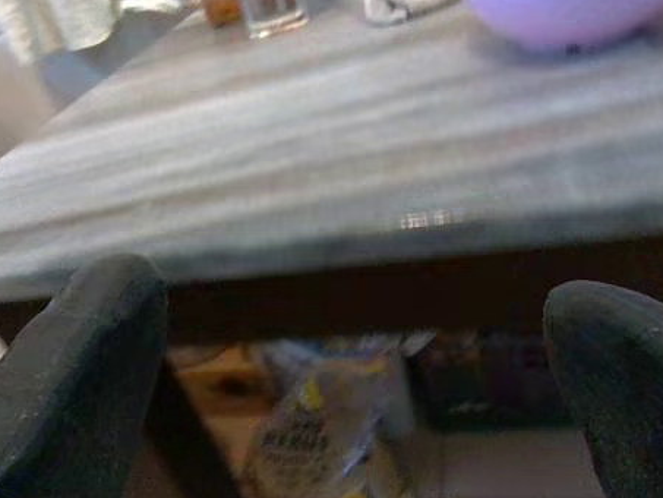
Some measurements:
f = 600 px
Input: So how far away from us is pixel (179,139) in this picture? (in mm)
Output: 365mm
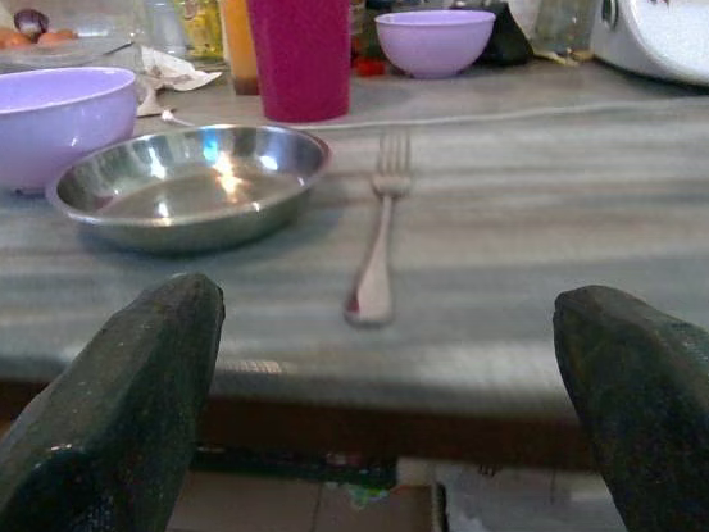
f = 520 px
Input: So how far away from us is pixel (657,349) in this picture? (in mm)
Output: 72mm
